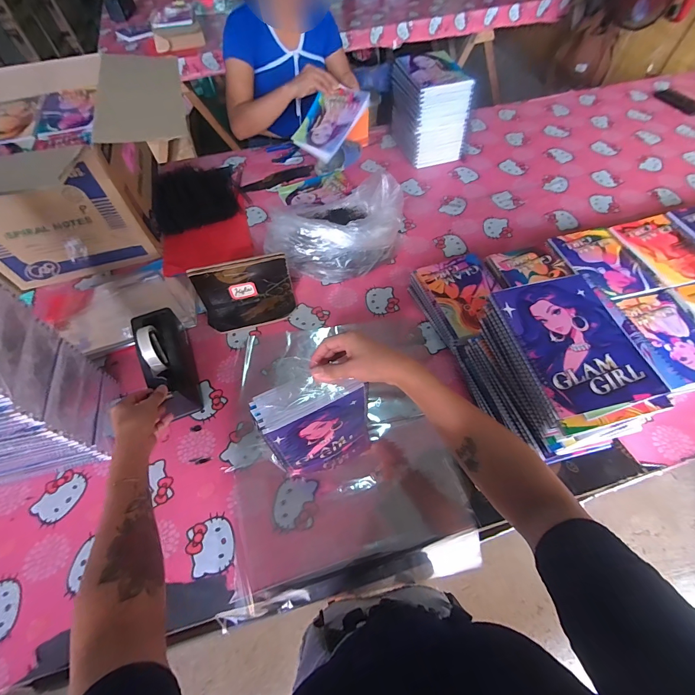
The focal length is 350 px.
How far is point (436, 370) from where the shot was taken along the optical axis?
706mm

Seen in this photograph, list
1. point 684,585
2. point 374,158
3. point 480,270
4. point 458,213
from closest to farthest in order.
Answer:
point 480,270, point 458,213, point 374,158, point 684,585

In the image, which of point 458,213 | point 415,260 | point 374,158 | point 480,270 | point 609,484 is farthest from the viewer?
point 374,158

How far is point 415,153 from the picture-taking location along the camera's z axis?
104.4cm

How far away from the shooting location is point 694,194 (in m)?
1.028

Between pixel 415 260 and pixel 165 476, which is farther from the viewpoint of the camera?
pixel 415 260

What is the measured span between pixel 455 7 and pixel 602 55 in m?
0.837

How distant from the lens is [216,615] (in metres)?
0.505

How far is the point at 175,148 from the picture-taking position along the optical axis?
2126mm

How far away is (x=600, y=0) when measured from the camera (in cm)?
181.4

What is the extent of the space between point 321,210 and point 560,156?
824 mm

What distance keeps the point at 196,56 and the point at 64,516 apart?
2058mm

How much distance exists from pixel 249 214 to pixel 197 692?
4.977 ft

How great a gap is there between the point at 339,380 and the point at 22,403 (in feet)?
1.390

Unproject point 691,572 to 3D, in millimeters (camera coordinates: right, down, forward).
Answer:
(1312, 857, 1327)

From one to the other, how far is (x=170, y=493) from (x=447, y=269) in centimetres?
70.7

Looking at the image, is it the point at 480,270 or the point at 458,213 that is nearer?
the point at 480,270

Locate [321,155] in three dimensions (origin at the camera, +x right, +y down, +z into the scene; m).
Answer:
(-0.076, -0.554, 1.003)

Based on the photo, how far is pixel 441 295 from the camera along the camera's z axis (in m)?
0.753

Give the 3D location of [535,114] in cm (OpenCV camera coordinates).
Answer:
(68.7, -85.1, 127.0)

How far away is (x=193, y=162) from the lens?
1114 mm

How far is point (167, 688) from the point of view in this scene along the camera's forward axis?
27.7 centimetres

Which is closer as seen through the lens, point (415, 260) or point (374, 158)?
point (415, 260)
